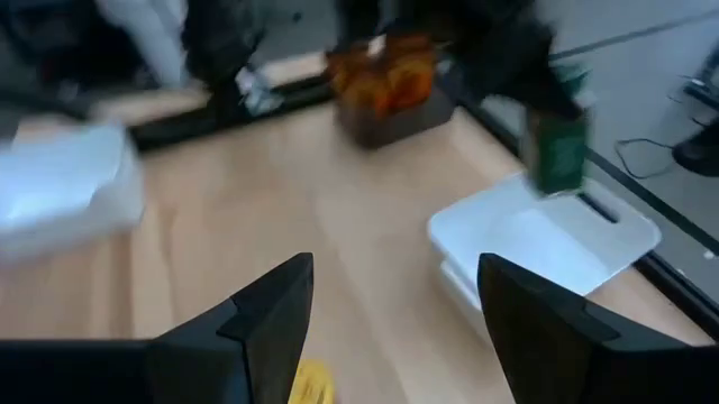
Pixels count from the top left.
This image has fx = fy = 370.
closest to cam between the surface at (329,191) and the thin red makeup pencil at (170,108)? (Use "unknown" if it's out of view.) unknown
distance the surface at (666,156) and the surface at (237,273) 206 centimetres
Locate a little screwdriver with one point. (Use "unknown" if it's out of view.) unknown
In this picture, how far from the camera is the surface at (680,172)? 163 centimetres
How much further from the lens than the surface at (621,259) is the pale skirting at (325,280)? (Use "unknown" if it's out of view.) unknown
